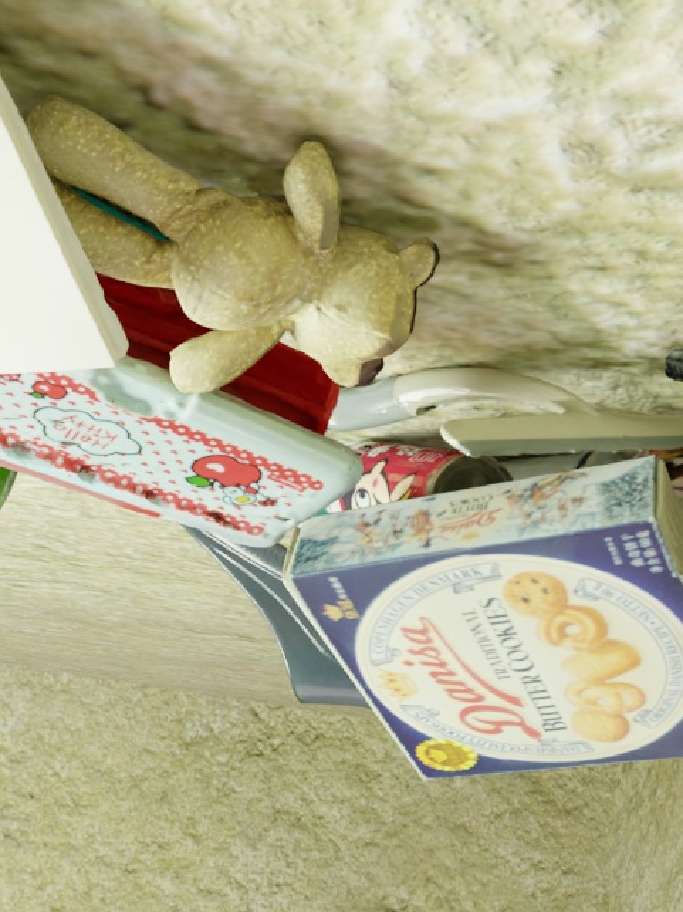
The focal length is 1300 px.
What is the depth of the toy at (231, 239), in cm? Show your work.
Edge pixels: (56, 187), (439, 255)
Actual size ≈ 13.5 cm
Apparent size = √((439 − 56)² + (255 − 187)²) = 389 px
Depth = focal length × actual size / apparent size = 1300 × 13.5 / 389 = 45.1 cm
